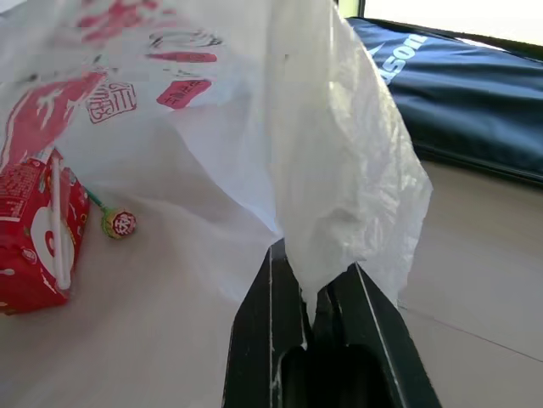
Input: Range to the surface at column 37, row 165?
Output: 22.1 centimetres, roughly.
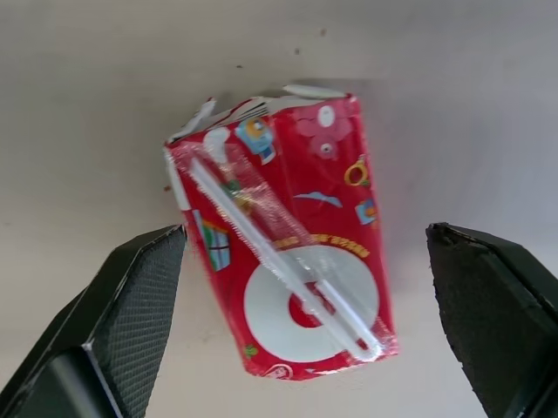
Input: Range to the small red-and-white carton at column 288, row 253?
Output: 11.3 centimetres, roughly.
